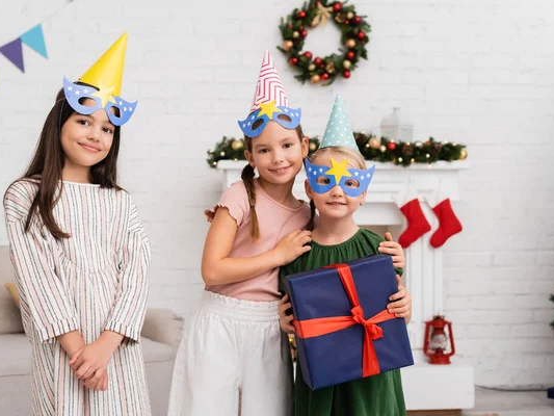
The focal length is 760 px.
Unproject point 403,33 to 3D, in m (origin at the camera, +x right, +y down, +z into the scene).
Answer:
(0.71, -0.98, 4.24)

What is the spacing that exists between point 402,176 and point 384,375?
7.09 ft

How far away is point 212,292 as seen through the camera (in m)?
1.89

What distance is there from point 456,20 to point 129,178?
6.68ft

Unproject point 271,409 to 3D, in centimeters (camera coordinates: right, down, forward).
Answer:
(-1, 48, 180)

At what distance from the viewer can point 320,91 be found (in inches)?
165

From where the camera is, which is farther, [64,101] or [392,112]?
[392,112]

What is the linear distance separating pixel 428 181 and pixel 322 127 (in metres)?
0.70

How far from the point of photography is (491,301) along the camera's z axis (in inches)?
172

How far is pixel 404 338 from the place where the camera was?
170 cm

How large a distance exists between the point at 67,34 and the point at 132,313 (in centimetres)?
260

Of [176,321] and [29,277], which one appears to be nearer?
[29,277]

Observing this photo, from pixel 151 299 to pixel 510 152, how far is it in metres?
2.20

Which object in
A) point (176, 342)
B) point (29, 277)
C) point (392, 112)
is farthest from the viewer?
point (392, 112)

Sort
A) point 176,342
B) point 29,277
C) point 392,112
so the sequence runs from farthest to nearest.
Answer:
point 392,112 > point 176,342 > point 29,277

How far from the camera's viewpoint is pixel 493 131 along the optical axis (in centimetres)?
434

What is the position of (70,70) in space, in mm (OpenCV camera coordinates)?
(-1090, -726, 3980)

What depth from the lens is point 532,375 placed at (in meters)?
4.42

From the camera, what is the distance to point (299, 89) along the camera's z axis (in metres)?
4.19

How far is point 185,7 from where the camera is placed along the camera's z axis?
13.4 ft

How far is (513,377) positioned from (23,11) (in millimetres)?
3398

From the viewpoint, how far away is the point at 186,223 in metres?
4.10

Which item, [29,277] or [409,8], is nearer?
[29,277]
